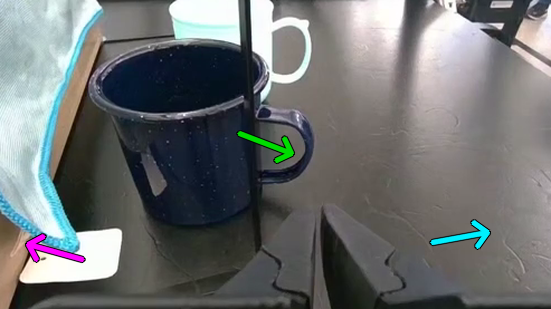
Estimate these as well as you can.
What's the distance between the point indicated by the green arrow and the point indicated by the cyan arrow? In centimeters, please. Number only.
15.3
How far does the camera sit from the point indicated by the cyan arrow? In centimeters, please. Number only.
23.4
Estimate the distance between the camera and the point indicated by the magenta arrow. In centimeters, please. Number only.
22.0
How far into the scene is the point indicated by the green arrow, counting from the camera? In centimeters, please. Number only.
30.0
